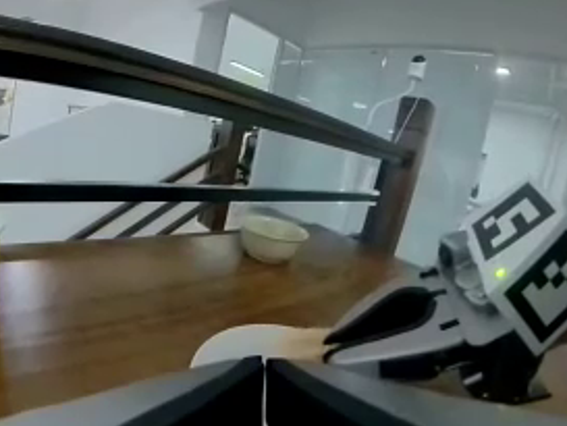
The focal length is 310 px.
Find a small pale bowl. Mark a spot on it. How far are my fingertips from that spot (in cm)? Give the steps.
Where the fingertips would meet: pixel (281, 347), depth ≈ 11.0 cm
Small pale bowl: pixel (273, 235), depth ≈ 50.8 cm
Ahead = object depth - fingertip depth = 50.8 - 11.0 = 39.8 cm
Right of the fingertips ≈ 1.4 cm
Down from the fingertips ≈ 0.0 cm
Distance = √(ahead² + right² + down²) = √(39.8² + 1.4² + 0.0²) = 39.8 cm
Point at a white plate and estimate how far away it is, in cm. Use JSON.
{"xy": [246, 345], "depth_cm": 26.3}
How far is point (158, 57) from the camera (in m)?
0.475
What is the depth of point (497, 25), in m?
2.313
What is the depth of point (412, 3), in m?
2.699
